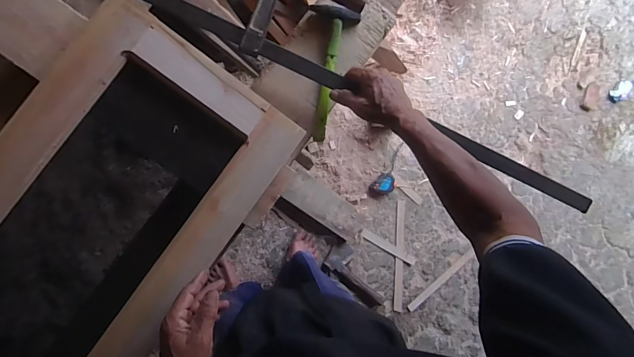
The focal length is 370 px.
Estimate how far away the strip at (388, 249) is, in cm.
142.6
